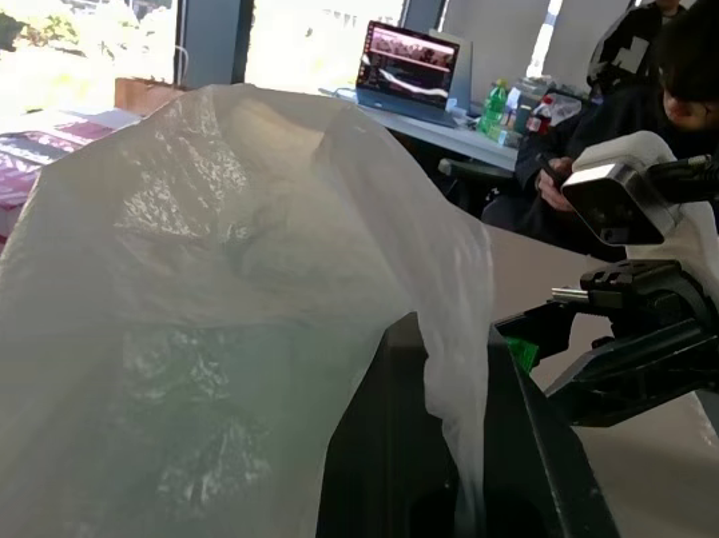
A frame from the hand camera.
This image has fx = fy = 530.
At what distance from the camera does the spot at pixel 624,266 appear? Use inches. Answer in JSON. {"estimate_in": 9.0}
What is the distance between the camera and the spot at pixel 2,214? Use inches. Answer in JSON. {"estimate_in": 16.4}
Tell me the distance from the viewpoint to the spot at pixel 718,305. Use inches. Answer in JSON. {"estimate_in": 8.0}
Assess if the spot at pixel 686,349 is at a larger distance from the camera than the spot at pixel 436,338. Answer in JSON. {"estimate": true}
Find the distance between the spot at pixel 424,306 and the spot at pixel 610,218. Use inches. Answer in JSON. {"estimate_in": 6.8}
